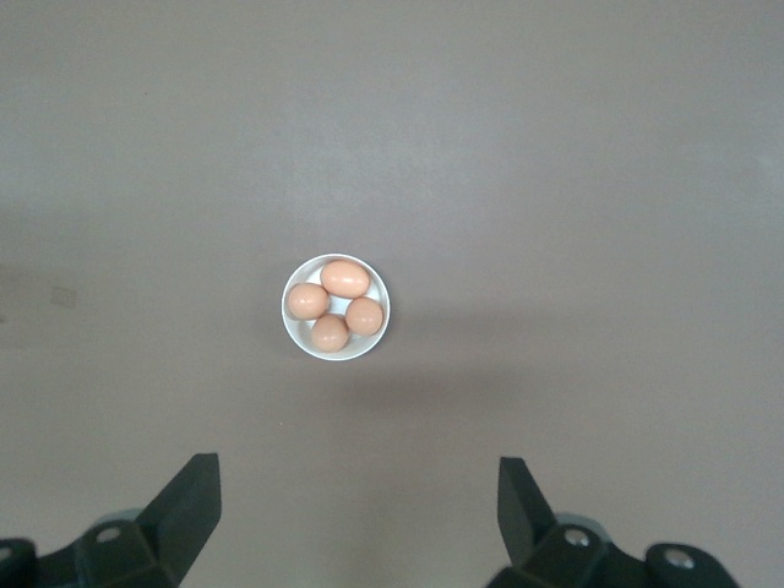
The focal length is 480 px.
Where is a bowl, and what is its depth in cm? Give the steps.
Pixel: (309, 272)
Endpoints: (282, 307), (388, 307)
Span in the image = 388 − 282 = 106 px
Physical span ≈ 12.0 cm
Depth = focal length × physical span ÷ span in the image = 480 × 12.0 ÷ 106 = 54.3 cm
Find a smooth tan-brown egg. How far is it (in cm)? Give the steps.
Pixel: (331, 331)
Endpoints: (330, 314), (330, 352)
Span in the image = 352 − 314 = 38 px
Physical span ≈ 4.2 cm
Depth = focal length × physical span ÷ span in the image = 480 × 4.2 ÷ 38 = 53.1 cm
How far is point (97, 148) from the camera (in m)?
0.546
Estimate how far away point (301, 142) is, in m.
0.545
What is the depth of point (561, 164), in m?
0.548
